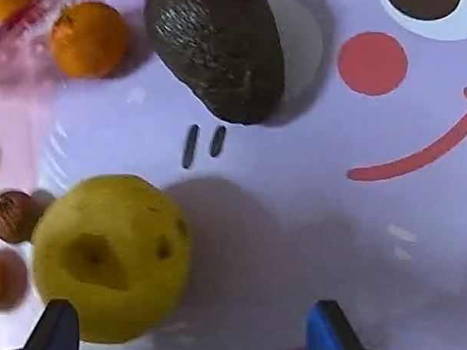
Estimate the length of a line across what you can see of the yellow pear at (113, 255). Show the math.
True size ≈ 6.5 cm
Edges: (57, 199), (171, 313)
Apparent size = √((171 - 57)² + (313 - 199)²) = 161 px
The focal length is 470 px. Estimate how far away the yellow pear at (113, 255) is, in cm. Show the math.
Distance from the camera = focal length × true size / apparent size = 470 × 6.5 / 161 = 19.0 cm
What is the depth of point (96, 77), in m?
0.252
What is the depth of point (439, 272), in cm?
17.4
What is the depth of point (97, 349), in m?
0.232
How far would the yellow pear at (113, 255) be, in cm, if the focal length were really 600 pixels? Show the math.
Distance from the camera = focal length × true size / apparent size = 600 × 6.5 / 161 = 24.2 cm
